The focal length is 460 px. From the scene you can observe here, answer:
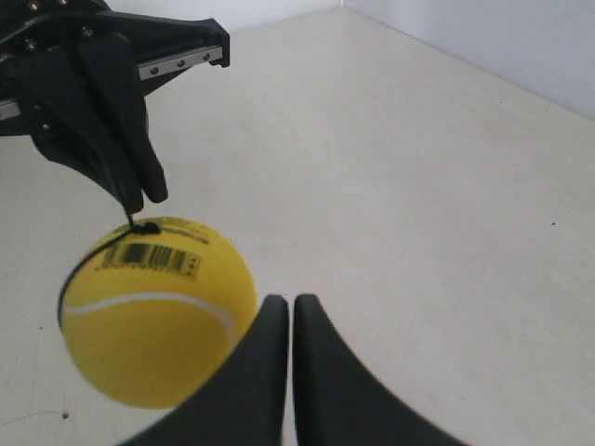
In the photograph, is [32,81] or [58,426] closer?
[32,81]

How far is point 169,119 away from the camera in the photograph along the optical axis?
1.927 ft

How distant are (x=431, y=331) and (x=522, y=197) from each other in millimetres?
159

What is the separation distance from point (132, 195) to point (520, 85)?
505mm

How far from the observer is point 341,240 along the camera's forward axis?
0.35m

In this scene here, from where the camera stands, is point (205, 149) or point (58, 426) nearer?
point (58, 426)

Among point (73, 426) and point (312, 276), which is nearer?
point (73, 426)

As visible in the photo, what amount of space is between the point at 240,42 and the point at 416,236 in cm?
61.6

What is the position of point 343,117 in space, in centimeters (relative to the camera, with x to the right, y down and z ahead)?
(5.5, -10.1, 53.1)

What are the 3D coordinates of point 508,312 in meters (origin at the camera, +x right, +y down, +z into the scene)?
(0.129, 0.066, 0.281)

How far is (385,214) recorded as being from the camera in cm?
37.4

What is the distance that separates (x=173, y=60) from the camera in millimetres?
231

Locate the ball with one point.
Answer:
(153,312)

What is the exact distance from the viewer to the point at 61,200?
45.4 cm

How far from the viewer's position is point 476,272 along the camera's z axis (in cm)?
31.0

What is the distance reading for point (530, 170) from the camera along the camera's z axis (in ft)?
1.31

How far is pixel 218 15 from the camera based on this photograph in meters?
0.85

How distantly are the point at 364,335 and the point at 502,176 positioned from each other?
207 mm
